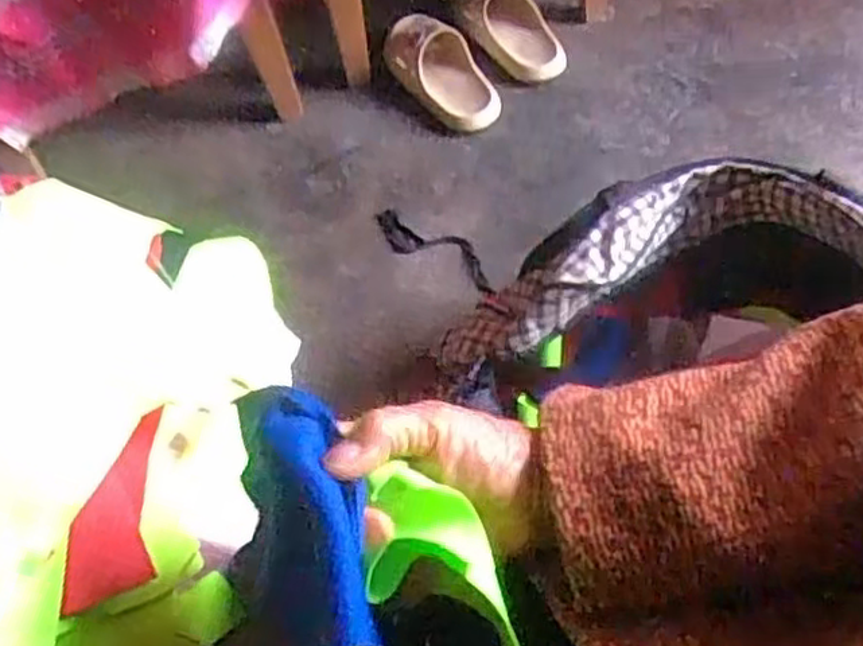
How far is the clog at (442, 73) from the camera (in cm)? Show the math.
Edges: (398, 20), (488, 128)
Physical size ≈ 19.1 cm
Apparent size = sqrt((488 - 398)^2 + (128 - 20)^2) = 141 px
Focal length ≈ 890 px
Distance = focal length * physical size / apparent size = 890 * 19.1 / 141 = 120.6 cm
